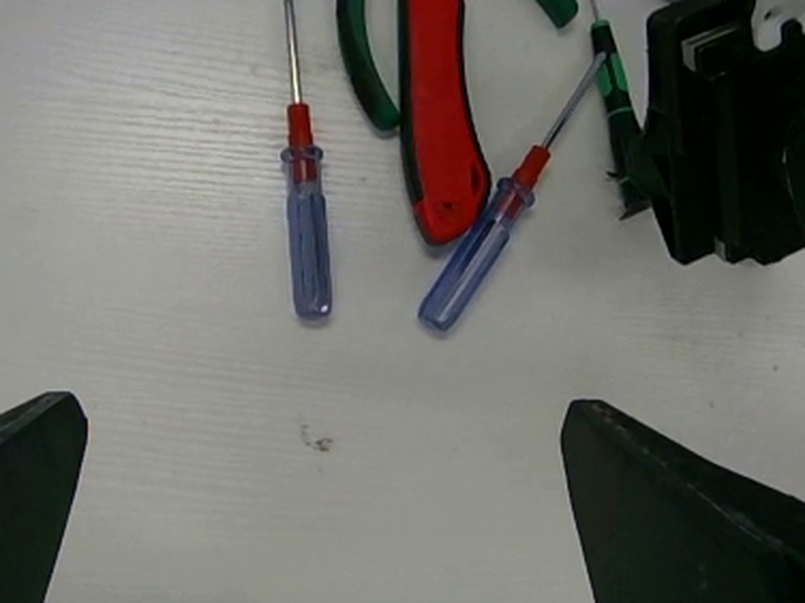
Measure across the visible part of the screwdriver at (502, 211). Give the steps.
Physical span: about 16.3 cm
Endpoints: (431, 325), (603, 54)
Apparent span = sqrt((603 - 431)^2 + (325 - 54)^2) = 321 px
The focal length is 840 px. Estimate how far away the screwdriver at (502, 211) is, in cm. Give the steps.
Depth = focal length * physical span / apparent span = 840 * 16.3 / 321 = 42.7 cm
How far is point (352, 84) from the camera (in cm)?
40.9
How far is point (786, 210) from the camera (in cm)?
29.0
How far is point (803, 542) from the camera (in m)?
0.082
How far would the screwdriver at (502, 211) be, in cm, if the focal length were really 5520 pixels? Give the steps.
Depth = focal length * physical span / apparent span = 5520 * 16.3 / 321 = 280.3 cm
